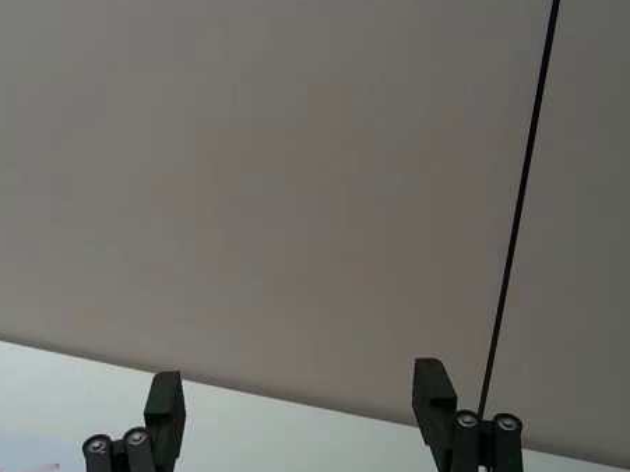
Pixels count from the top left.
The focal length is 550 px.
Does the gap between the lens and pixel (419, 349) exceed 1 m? Nope
